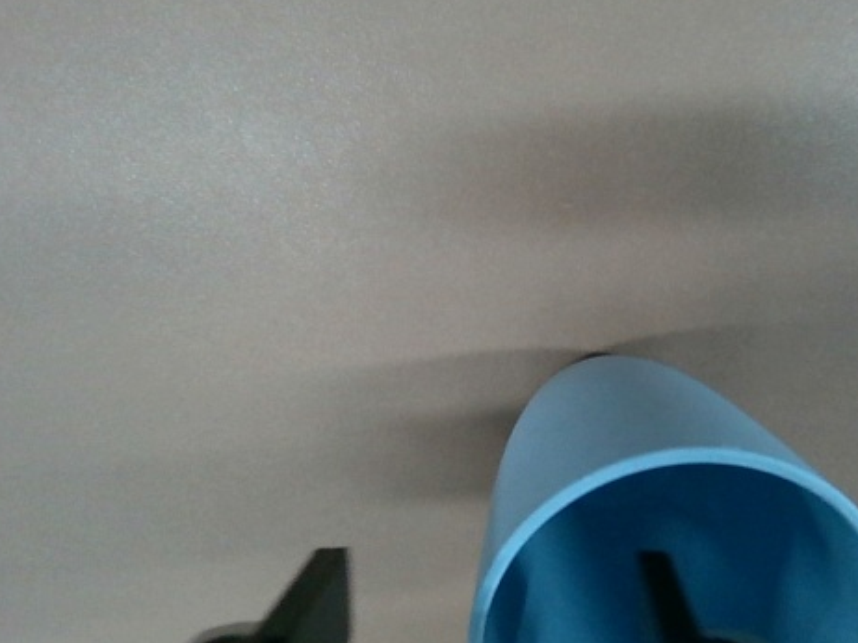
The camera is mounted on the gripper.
To center on the blue cup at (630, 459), the arm must translate right.
